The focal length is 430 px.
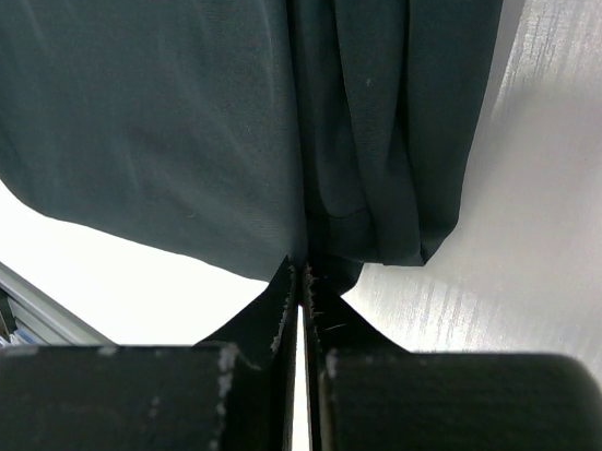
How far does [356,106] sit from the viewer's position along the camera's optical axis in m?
0.14

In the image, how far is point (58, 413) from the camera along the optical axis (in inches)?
1.29

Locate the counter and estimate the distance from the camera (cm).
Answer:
(559, 196), 13.2 cm

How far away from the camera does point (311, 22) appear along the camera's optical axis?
0.14 metres

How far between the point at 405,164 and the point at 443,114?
0.02 metres

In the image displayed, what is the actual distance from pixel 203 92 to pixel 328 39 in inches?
2.60

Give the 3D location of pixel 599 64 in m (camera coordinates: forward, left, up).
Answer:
(0.118, -0.084, 0.045)

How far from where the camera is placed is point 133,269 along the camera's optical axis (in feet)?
0.93

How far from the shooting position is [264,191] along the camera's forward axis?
0.17m

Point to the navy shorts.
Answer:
(143, 108)

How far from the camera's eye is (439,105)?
13.1cm

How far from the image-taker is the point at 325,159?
0.499ft

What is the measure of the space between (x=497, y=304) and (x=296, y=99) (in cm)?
10.5

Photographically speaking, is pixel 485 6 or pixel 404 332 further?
pixel 404 332

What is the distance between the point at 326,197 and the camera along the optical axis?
15.5 cm

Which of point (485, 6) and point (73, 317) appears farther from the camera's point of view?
point (73, 317)

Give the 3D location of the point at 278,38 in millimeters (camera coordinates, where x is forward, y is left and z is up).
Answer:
(146, 8, 64)
